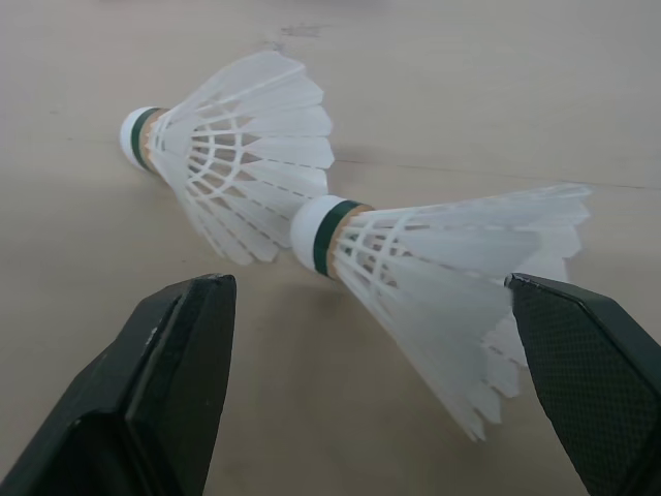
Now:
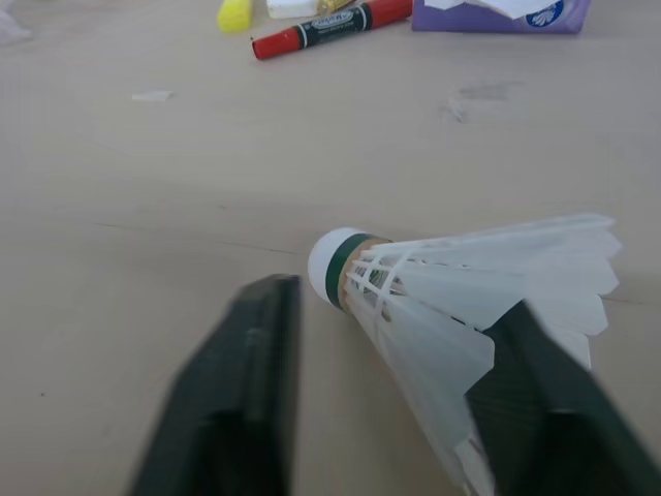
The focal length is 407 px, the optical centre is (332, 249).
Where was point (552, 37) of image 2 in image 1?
out of view
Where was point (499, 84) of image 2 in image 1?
[317, 27]
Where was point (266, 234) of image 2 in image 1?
[88, 132]
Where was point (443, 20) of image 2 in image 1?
out of view
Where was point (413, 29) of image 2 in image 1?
out of view
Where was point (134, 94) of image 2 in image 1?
out of view
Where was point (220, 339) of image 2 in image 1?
on the gripper
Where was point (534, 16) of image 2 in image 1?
out of view
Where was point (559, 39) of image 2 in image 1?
out of view
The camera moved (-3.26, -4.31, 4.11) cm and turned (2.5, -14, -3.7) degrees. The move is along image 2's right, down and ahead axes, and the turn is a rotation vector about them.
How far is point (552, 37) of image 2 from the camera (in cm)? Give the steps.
Match in image 1: out of view, so can't triangulate
Estimated depth: about 30.7 cm
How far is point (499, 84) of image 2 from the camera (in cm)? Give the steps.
Match in image 1: (317, 27)
Lens distortion: small
With the camera's turn undone = (317, 27) rotated by (-2.5, 14, 3.7) degrees = (431, 47)
Parallax in x = 431 - 499 = -68 px
Pixels from centre = 431 - 332 = 99 px
Depth = (focal length * move right - pixels from centre * move ahead) / parallax = (407 * (-3.26) - 99 * 4.11) / (-68) = (-1326.82 - 406.89) / (-68) = -1733.71 / (-68) = 25.5 cm
